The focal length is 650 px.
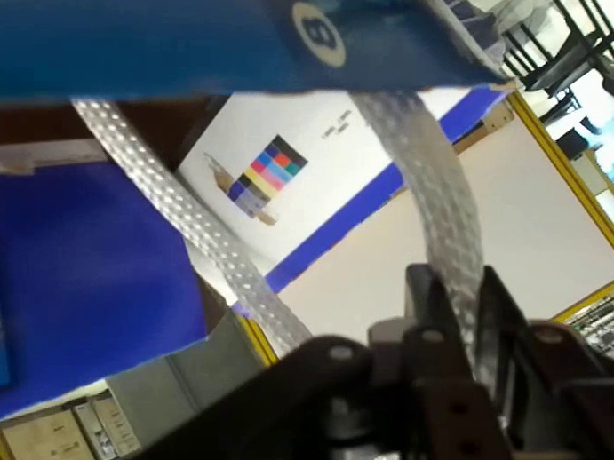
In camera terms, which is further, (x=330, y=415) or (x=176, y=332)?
(x=176, y=332)

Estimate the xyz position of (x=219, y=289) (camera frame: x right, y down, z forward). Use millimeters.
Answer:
(-37, 25, 276)

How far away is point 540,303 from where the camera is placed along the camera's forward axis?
92.51 inches

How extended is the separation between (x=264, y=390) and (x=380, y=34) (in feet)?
0.28

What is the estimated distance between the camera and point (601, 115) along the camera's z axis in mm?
5126

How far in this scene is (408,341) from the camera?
12.7 centimetres

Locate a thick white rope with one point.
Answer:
(448,217)

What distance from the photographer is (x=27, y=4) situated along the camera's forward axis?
0.08m

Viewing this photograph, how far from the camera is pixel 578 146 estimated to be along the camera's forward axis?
5.37 m

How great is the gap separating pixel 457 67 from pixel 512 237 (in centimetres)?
233.3

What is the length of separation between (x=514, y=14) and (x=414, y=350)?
5118 millimetres

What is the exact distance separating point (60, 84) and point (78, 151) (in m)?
0.19

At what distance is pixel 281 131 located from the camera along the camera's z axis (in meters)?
0.24

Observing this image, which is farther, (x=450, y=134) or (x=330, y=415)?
(x=450, y=134)

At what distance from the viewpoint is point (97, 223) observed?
249 millimetres

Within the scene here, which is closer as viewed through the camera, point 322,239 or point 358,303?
point 322,239

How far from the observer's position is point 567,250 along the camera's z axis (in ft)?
7.71

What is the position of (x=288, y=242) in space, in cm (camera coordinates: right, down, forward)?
(-0.8, 0.5, 27.0)
